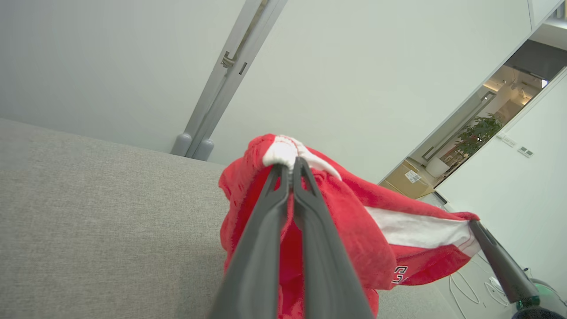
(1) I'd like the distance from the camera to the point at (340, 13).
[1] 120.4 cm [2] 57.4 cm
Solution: [2]
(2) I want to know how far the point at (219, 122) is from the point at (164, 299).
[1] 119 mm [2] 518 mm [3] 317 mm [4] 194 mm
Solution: [2]
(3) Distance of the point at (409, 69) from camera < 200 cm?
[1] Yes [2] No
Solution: [1]
